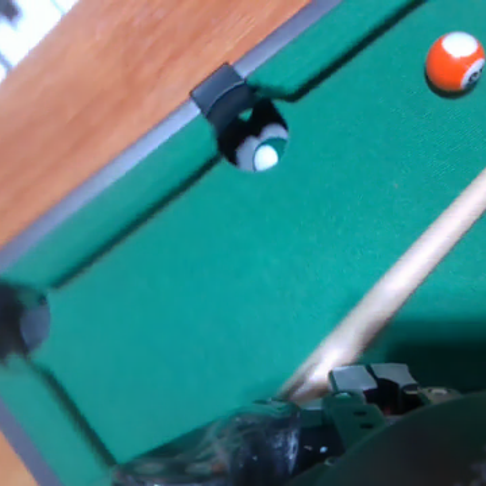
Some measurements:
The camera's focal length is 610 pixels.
Measured across, the ball located at (x=458, y=56) comes to 2.7 cm.
Looking through the camera, the pale cue shaft located at (x=353, y=336) is about 27.9 cm away.
